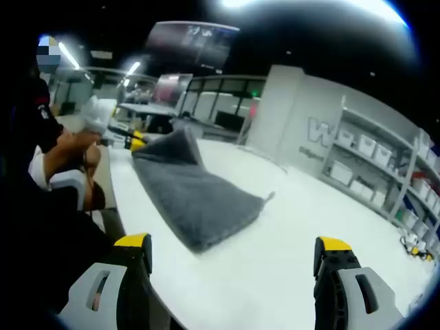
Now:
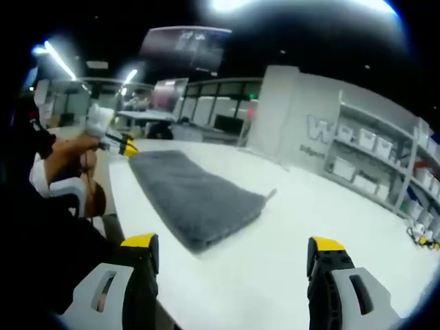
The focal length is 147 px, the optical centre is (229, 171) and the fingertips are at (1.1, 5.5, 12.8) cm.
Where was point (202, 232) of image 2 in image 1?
[203, 233]
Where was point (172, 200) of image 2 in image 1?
[173, 199]
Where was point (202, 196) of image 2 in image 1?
[203, 196]
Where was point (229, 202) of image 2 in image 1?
[230, 204]
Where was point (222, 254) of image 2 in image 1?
[221, 256]
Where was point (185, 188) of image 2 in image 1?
[186, 187]
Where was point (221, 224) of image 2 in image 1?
[220, 226]
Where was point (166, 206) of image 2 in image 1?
[168, 205]
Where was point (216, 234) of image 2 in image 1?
[216, 235]
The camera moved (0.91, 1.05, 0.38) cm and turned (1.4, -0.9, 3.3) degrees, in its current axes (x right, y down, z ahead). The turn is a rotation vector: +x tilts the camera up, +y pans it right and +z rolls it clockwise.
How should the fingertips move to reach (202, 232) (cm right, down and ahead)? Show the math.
Match in image 1: (203, 233)
Lens distortion: small
With the camera's turn undone = (203, 233) rotated by (-1.4, 0.9, -3.3) degrees = (209, 238)
Parallax in x = 209 - 202 = 7 px, too small to triangulate
Estimated depth ≈ 16.6 cm
Right of the camera ≈ -3.3 cm
Down from the camera ≈ 7.5 cm
Offset = (right, down, depth) - fingertips = (-3.3, 7.5, 16.6) - (1.1, 5.5, 12.8) = (-4.4, 2.0, 3.8) cm
Is that point where the fingertips would close? no
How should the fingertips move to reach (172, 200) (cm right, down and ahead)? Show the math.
Match in image 1: (173, 199)
Lens distortion: small
With the camera's turn undone = (173, 199) rotated by (-1.4, 0.9, -3.3) degrees = (177, 206)
Parallax in y = 206 - 200 = 6 px, too small to triangulate
Estimated depth ≈ 21.0 cm
Right of the camera ≈ -8.8 cm
Down from the camera ≈ 4.5 cm
Offset = (right, down, depth) - fingertips = (-8.8, 4.5, 21.0) - (1.1, 5.5, 12.8) = (-9.9, -1.0, 8.2) cm
Is that point where the fingertips would close? no
